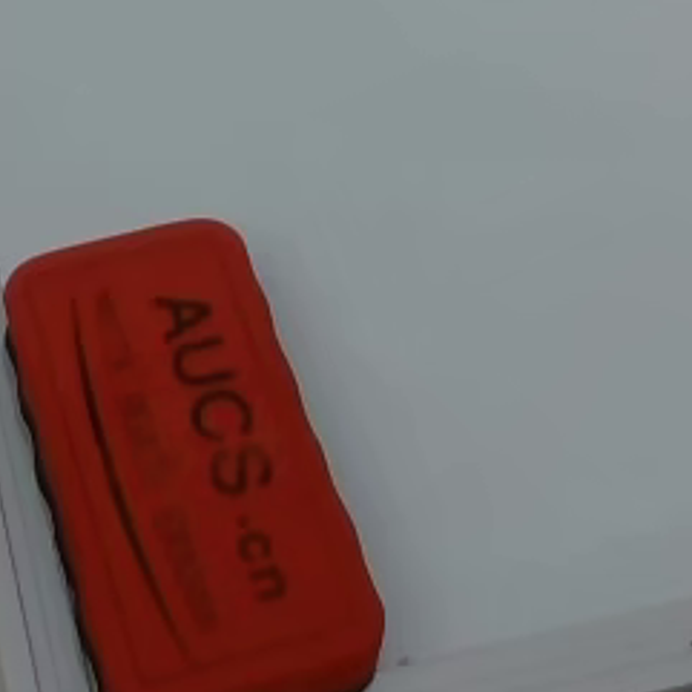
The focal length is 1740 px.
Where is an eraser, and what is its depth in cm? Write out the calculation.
Pixel: (193, 475)
Edge pixels: (54, 514), (320, 444)
Size in pixels = √((320 − 54)² + (514 − 444)²) = 275 px
True size ≈ 5.7 cm
Depth = focal length × true size ÷ size in pixels = 1740 × 5.7 ÷ 275 = 36.1 cm
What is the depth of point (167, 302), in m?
0.384
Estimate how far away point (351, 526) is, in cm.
35.1
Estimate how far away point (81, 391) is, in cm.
37.1
